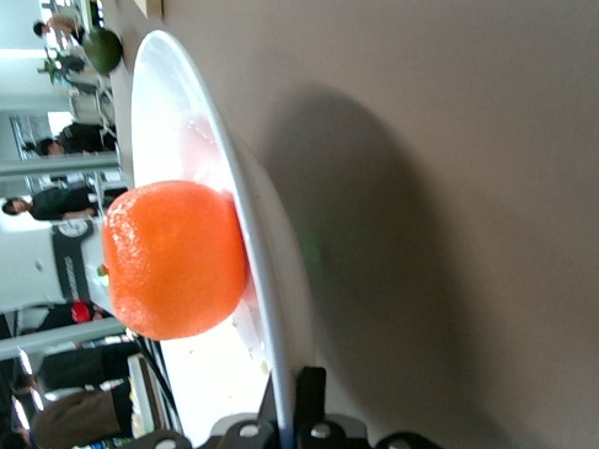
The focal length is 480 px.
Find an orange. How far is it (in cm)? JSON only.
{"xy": [171, 234], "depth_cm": 17.9}
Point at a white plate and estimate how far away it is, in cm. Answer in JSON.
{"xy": [182, 140], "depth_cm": 23.8}
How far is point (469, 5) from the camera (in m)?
0.12
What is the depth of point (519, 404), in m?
0.13
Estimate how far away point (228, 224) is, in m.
0.19
